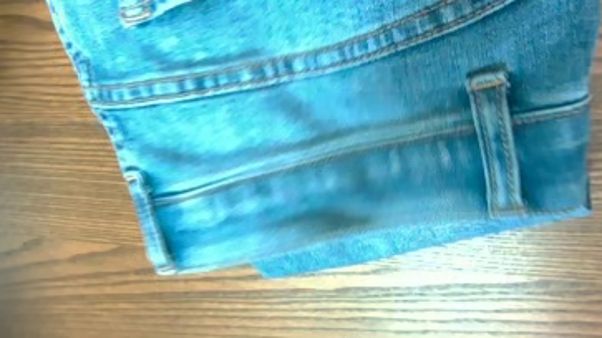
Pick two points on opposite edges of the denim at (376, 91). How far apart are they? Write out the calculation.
Actual size ≈ 24.7 cm
Endpoints: (85, 91), (587, 91)
Size in the image = 587 − 85 = 502 px
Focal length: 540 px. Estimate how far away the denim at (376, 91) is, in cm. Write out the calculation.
Depth = focal length × actual size ÷ size in the image = 540 × 24.7 ÷ 502 = 26.6 cm
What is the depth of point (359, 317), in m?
0.339
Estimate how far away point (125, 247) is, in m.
0.376
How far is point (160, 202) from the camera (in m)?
0.323
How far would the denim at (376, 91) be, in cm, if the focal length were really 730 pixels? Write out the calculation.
Depth = focal length × actual size ÷ size in the image = 730 × 24.7 ÷ 502 = 35.9 cm
